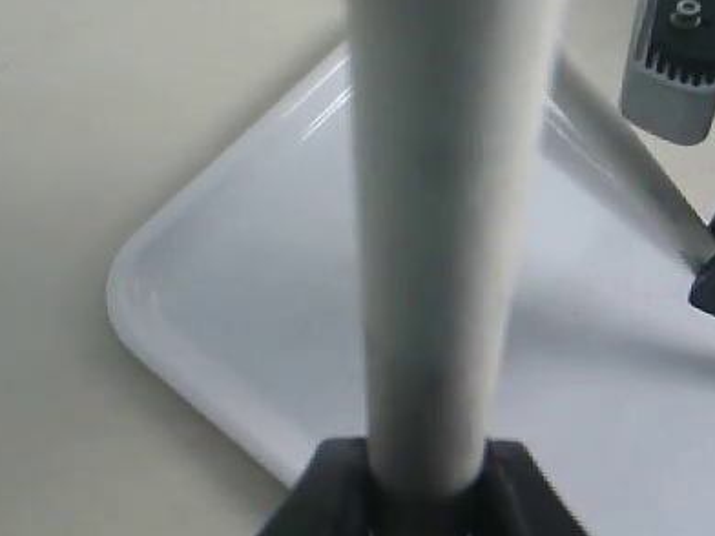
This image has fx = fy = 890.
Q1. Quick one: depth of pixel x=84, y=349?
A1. About 327 millimeters.

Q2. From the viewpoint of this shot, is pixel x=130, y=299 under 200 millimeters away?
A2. Nope.

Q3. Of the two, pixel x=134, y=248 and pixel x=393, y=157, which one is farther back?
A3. Pixel x=134, y=248.

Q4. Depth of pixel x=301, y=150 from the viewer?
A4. About 365 millimeters.

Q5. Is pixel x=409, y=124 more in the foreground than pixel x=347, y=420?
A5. Yep.

